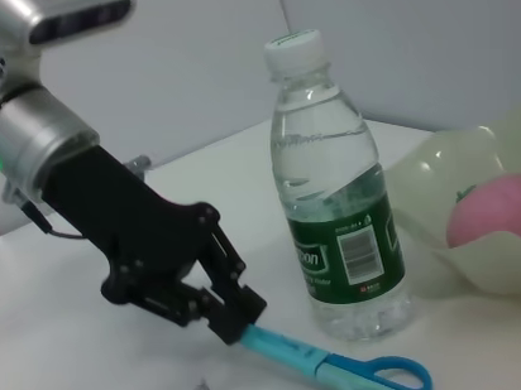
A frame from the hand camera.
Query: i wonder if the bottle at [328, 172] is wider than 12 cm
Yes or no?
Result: No.
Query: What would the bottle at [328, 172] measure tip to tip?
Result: About 17.8 cm.
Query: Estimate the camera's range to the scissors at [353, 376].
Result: About 40.9 cm.
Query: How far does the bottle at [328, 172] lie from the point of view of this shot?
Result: About 40.2 cm.
